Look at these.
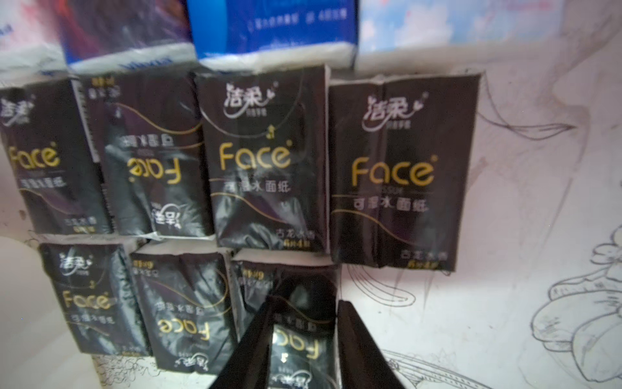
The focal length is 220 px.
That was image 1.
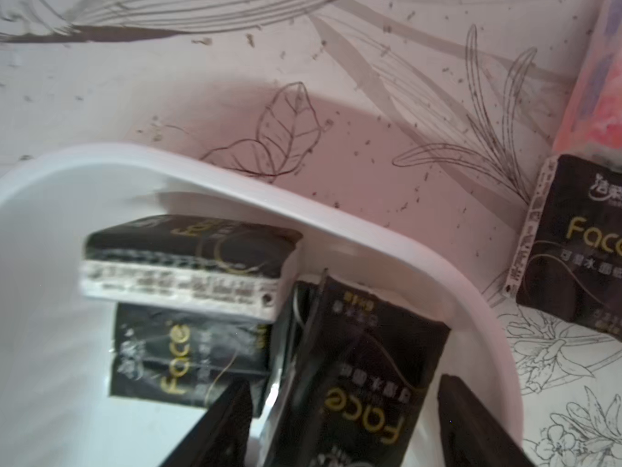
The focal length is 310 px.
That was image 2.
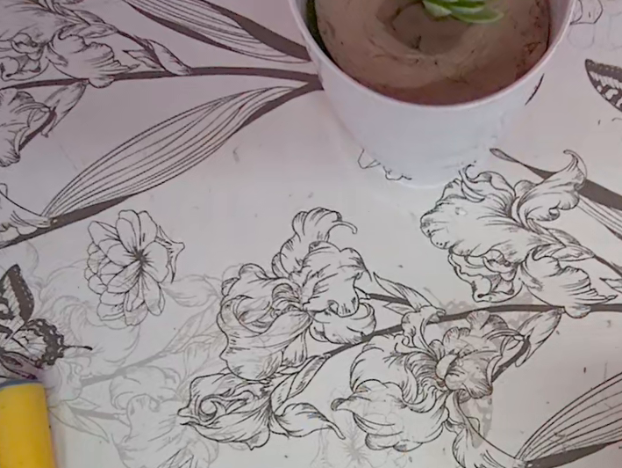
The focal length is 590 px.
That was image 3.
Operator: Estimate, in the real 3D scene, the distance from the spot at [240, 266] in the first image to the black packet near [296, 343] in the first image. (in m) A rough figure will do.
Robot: Around 0.04 meters.
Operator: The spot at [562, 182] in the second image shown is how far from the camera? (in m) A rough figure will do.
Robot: Around 0.12 meters.
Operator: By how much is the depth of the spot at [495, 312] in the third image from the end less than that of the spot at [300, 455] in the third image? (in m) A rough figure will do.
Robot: 0.23 meters.
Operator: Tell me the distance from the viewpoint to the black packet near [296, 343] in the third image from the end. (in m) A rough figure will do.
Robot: Around 0.09 meters.
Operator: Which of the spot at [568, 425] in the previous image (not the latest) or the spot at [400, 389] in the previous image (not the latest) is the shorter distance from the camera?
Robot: The spot at [400, 389] in the previous image (not the latest).
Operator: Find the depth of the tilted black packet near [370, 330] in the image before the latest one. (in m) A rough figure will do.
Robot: Around 0.10 meters.
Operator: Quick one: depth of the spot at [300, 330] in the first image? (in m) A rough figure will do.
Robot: Around 0.09 meters.
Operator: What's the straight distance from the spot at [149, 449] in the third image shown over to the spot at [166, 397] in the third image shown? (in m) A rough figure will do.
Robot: Around 0.03 meters.
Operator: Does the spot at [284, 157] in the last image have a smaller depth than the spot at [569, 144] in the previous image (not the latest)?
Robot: No.
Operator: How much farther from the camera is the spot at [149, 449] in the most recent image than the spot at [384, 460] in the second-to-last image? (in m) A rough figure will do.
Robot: 0.25 meters.
